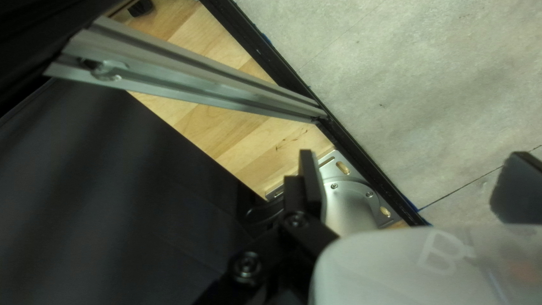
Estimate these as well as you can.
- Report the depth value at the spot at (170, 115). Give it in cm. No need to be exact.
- about 39 cm
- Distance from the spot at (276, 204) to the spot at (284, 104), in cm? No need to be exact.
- about 23 cm
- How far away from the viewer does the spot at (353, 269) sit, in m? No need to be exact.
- about 0.07 m
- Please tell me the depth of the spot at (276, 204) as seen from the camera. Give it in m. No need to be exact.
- about 0.47 m
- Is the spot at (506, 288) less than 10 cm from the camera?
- yes
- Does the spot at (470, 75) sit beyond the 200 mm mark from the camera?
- yes
